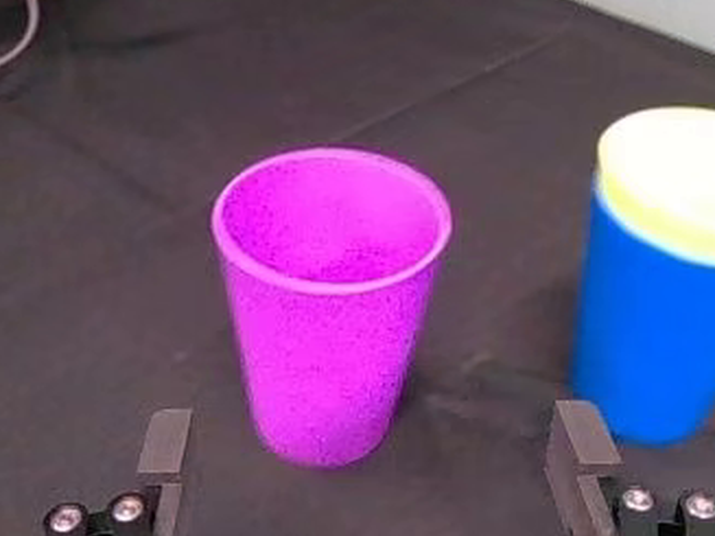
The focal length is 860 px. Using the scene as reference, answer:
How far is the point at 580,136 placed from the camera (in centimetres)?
43.8

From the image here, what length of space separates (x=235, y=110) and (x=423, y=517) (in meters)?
0.251

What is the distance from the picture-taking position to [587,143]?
0.433m

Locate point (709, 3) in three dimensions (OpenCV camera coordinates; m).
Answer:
(0.319, -0.241, 0.780)

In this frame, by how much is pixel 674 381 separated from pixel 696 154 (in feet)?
0.220

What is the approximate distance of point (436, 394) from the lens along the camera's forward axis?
29.7 centimetres

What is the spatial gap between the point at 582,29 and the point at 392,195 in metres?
0.336

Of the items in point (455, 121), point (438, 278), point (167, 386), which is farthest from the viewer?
point (455, 121)

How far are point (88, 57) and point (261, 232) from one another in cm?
27.1

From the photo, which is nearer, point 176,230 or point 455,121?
point 176,230

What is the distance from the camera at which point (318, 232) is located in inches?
10.73

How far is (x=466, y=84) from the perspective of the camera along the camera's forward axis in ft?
1.557

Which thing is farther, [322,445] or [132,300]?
[132,300]

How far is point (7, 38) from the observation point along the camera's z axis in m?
0.488

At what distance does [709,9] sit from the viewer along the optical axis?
78.3 centimetres

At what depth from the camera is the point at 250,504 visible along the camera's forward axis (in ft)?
0.846

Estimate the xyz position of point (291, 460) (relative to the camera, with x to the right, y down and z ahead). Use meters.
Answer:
(-0.021, 0.060, 0.271)

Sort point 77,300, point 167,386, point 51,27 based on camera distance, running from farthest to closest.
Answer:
point 51,27 → point 77,300 → point 167,386

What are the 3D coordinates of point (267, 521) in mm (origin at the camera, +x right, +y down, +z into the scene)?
(-26, 74, 254)

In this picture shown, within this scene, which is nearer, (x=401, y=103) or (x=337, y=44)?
(x=401, y=103)

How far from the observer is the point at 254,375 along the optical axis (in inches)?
10.00

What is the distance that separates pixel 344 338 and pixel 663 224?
8.8cm

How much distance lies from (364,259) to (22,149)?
0.209 meters
